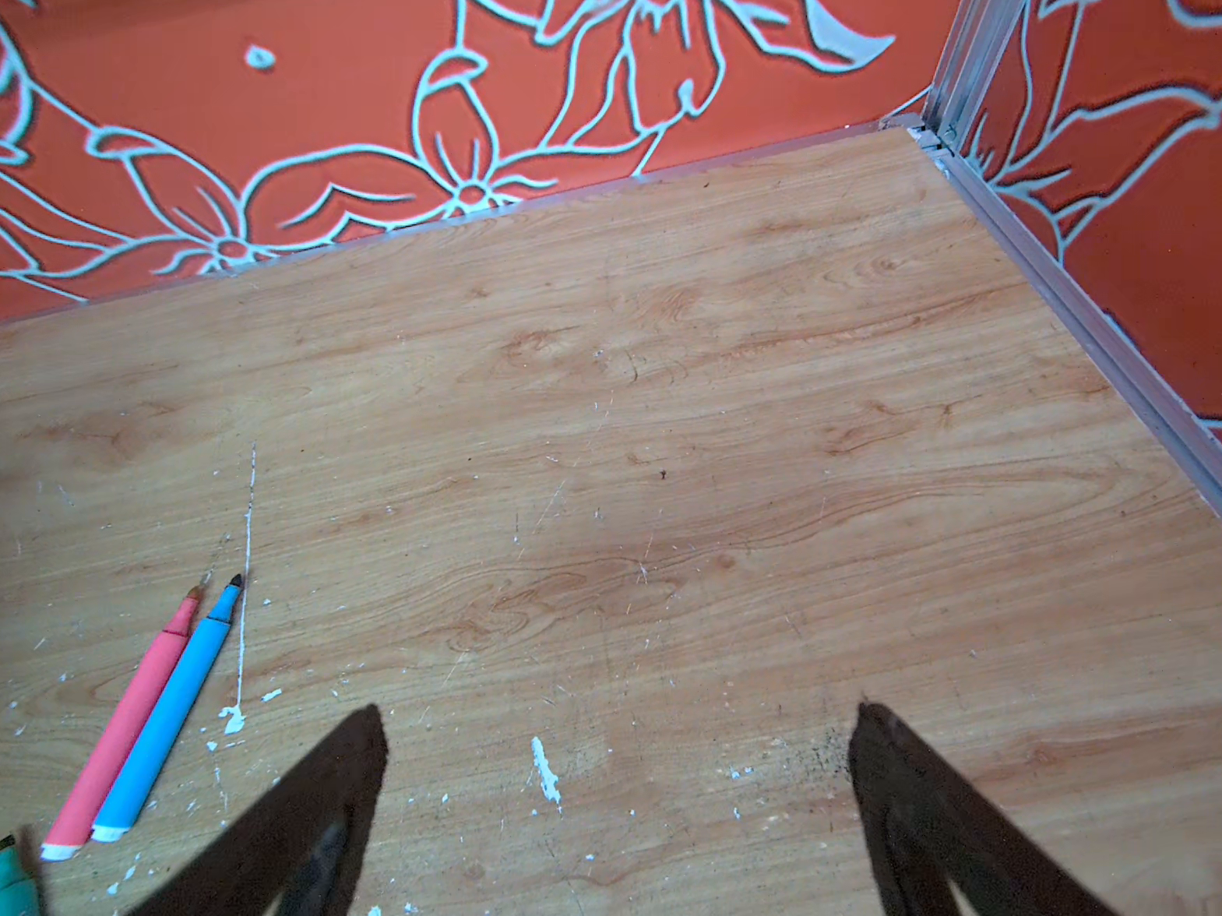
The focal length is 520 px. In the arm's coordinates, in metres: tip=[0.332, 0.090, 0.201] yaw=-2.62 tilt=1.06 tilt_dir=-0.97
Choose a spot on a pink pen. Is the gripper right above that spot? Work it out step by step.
Pink pen: at (72, 826)
Going straight down, the gripper lands at: (672, 777)
Error right in the image ≈ -0.294 m
Error up in the image ≈ -0.017 m
Image right, in the arm's axes = (cos(yaw), sin(yaw)) = (cos(-2.62), sin(-2.62)) = (-0.867, -0.498)
Image up, in the arm's axes = (-sin(yaw), cos(yaw)) = (0.498, -0.867)
Move = error right × image right + error up × image up = -0.294 × (-0.867, -0.498) + (-0.017) × (0.498, -0.867) = (0.246, 0.161) m
Goal = tip + move = (0.332, 0.090) + (0.246, 0.161) = (0.578, 0.251) m
Length of the move = √(0.246² + 0.161²) = 0.294 m
Lined up (within 0.02 m)? 0.294 ≥ 0.02, so no
